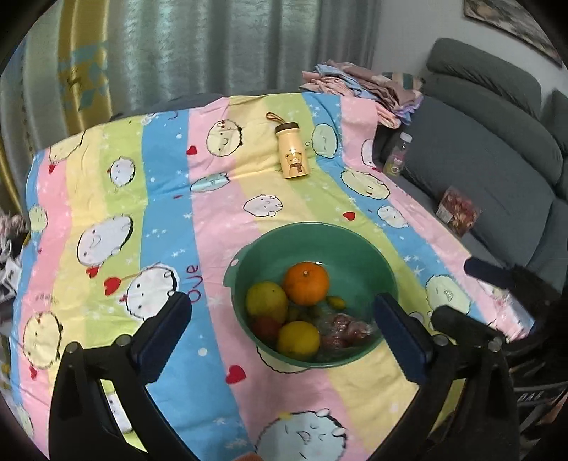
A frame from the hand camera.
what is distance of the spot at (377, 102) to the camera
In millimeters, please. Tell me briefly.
From where the picture was taken, the spot at (377, 102) is about 573 millimeters away.

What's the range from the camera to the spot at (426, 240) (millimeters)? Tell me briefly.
The spot at (426, 240) has a depth from the camera of 444 millimeters.

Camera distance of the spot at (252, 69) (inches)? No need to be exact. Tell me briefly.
From the lens, the spot at (252, 69) is about 31 inches away.

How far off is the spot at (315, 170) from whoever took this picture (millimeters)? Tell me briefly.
Seen from the camera, the spot at (315, 170) lies at a depth of 595 millimeters.

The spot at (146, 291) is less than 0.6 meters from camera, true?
Yes

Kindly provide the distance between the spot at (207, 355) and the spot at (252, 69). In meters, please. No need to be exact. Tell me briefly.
Taking depth into account, the spot at (207, 355) and the spot at (252, 69) are 1.05 meters apart.

